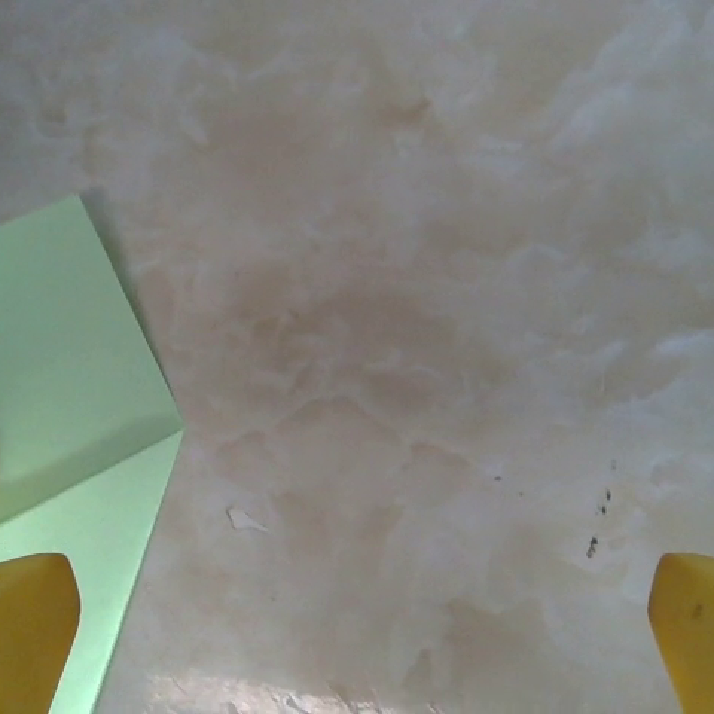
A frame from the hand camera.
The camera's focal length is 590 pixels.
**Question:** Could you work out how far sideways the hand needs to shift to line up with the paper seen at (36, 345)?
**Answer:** 131 mm to the left

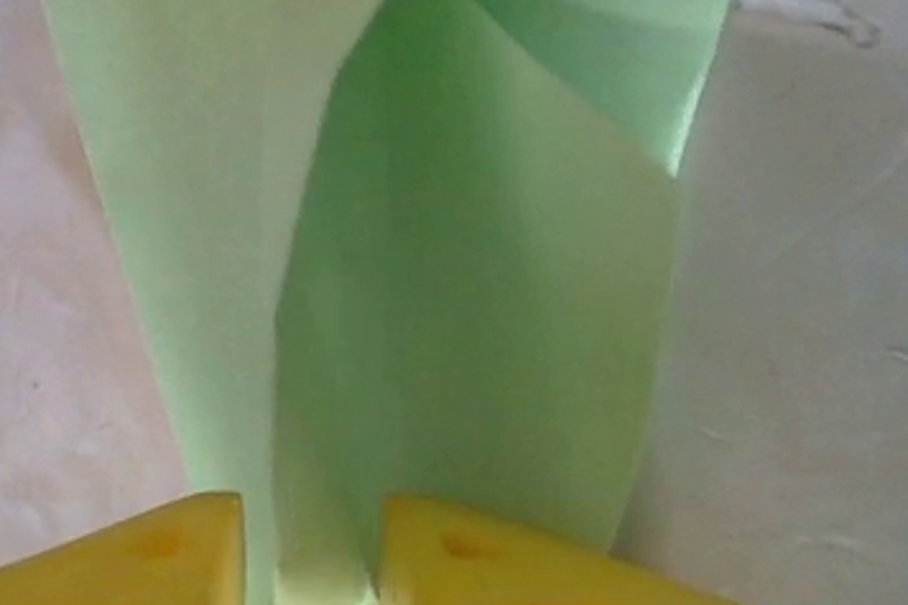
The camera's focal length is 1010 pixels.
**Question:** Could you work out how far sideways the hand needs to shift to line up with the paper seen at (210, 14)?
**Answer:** 12 mm to the left

